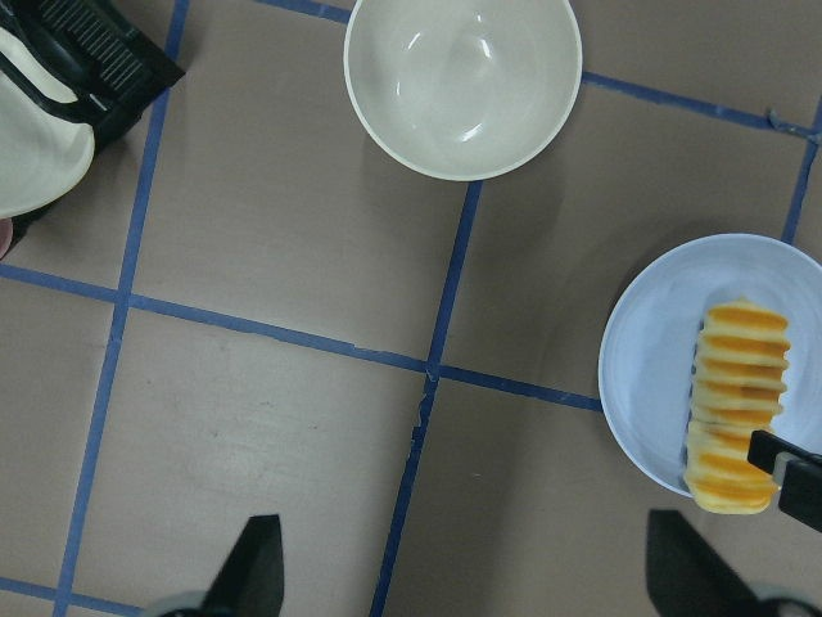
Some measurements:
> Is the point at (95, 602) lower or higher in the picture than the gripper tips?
lower
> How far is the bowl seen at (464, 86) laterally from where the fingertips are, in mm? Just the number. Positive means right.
21
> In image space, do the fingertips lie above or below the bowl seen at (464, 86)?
below
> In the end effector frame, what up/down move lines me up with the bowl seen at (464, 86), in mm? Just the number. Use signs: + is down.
-188
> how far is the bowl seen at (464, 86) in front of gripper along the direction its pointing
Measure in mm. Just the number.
296
